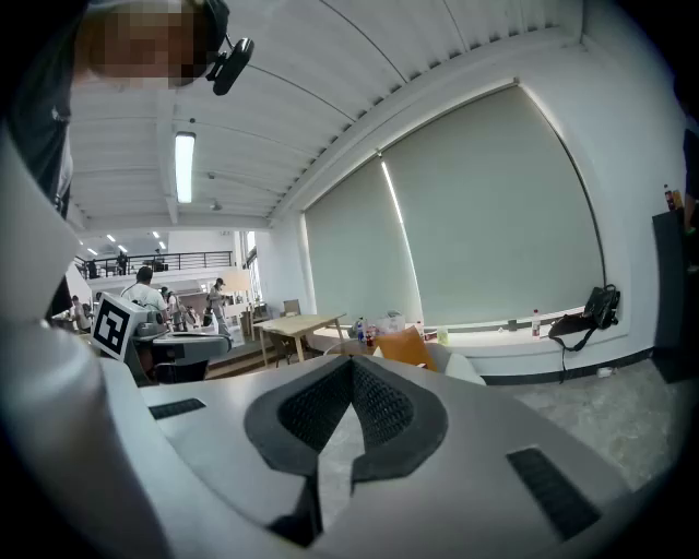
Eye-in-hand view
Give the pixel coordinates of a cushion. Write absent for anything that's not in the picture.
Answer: (404, 345)
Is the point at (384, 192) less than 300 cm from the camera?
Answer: yes
